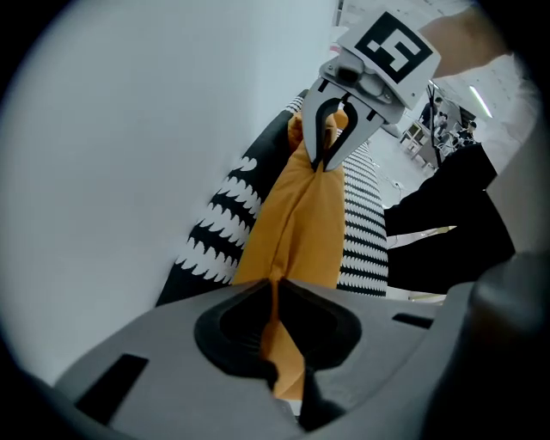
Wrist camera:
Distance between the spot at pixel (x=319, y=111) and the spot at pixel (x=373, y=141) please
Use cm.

297.5 centimeters.

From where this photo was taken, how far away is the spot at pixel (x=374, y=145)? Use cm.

188.0 centimeters.

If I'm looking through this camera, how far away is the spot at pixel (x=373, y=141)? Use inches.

78.2 inches.

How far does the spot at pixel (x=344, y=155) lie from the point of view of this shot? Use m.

0.144 meters.

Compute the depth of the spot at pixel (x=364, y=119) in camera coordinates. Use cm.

10.8 centimeters.

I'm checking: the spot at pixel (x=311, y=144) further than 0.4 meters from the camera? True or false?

False.

